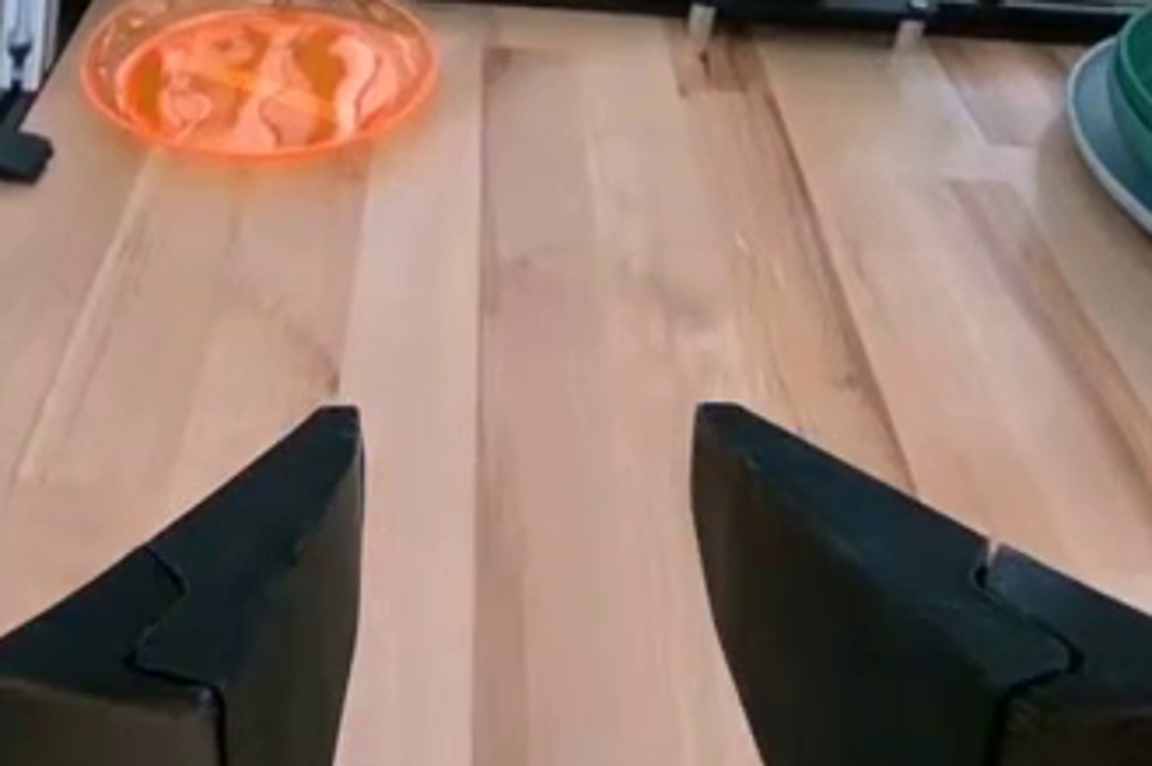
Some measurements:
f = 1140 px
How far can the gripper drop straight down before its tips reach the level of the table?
I'd estimate 7.5 inches.

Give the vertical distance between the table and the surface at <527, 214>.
Its height is 0.0 inches.

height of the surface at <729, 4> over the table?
It's 0.6 inches up.

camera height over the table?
It's 10.8 inches up.

